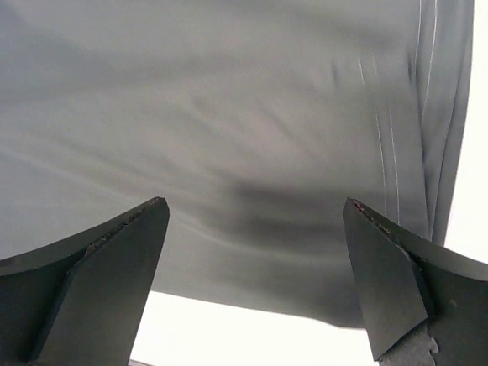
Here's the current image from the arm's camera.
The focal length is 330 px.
How much space is there between your fingertips and the fabric @ [253, 93]? A rough figure will do. About 3 inches from the fabric @ [253, 93].
